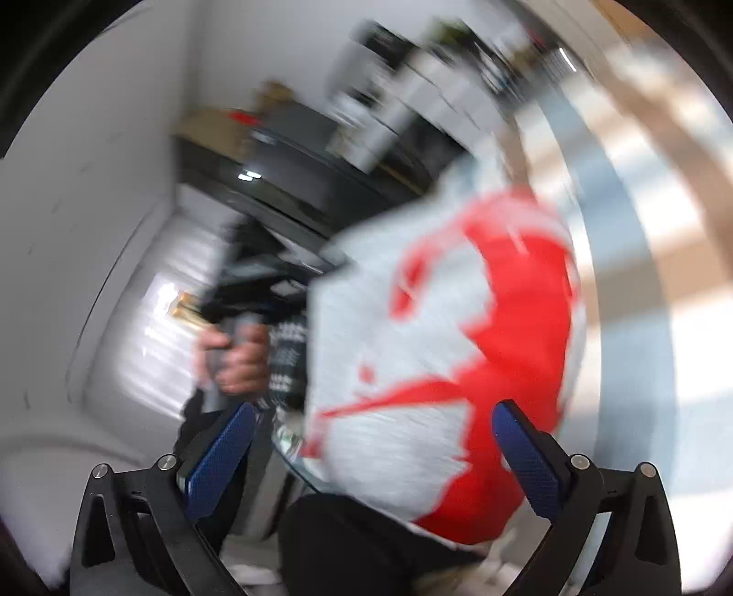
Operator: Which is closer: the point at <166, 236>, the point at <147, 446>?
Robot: point at <147, 446>
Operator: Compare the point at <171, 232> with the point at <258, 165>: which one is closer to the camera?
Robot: point at <258, 165>
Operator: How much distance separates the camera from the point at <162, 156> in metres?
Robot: 1.89
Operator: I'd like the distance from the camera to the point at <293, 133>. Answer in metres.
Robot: 1.66
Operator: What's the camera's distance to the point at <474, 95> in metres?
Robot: 1.00
